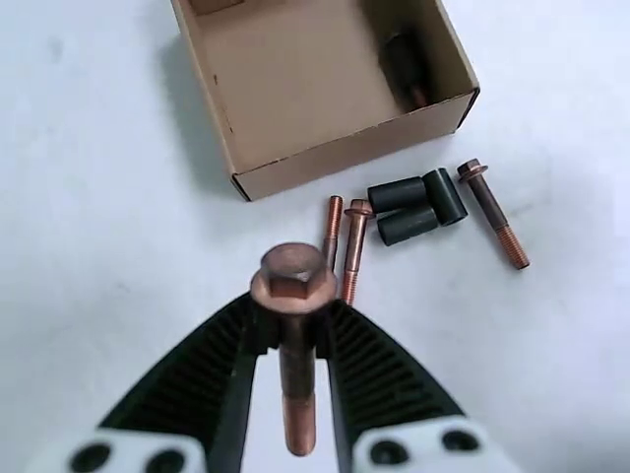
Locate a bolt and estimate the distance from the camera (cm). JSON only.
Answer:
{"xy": [292, 281], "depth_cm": 11.4}

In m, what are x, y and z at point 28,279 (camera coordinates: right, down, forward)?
(-0.197, 0.030, 0.306)

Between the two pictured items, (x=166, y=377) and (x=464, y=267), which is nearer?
(x=166, y=377)

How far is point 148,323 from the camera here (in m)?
0.291

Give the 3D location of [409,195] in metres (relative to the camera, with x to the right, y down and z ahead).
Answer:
(0.061, -0.026, 0.291)

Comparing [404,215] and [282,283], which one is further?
[404,215]

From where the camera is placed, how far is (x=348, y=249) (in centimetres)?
28.8

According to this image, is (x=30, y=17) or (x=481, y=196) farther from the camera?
(x=30, y=17)

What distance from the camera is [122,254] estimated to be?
307mm

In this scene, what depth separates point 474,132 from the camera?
0.309 m

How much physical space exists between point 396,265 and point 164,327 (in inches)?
6.14

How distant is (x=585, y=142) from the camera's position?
11.86 inches

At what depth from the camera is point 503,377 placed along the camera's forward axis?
0.268 meters

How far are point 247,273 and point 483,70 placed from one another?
22.1cm

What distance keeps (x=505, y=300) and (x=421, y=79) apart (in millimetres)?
164

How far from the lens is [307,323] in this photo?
118mm

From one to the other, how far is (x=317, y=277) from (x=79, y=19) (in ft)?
1.209

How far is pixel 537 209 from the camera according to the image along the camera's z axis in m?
0.292
